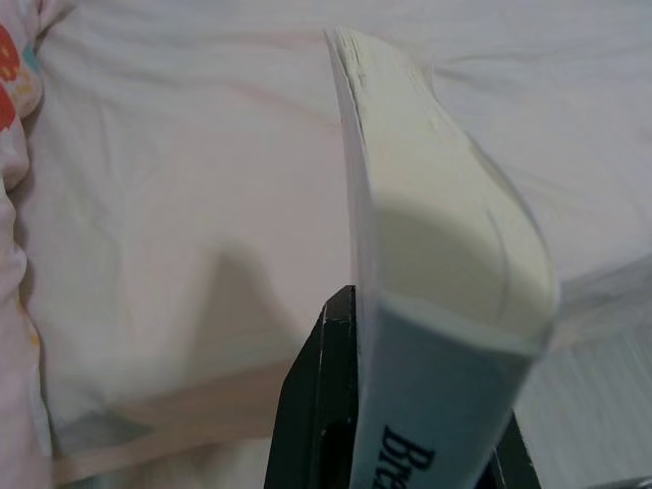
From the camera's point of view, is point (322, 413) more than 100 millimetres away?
no
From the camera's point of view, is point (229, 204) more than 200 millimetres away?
yes
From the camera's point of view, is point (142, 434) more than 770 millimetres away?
no
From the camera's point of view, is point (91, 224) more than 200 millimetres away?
yes
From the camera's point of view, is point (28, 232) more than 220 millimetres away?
yes
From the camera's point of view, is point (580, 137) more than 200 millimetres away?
yes
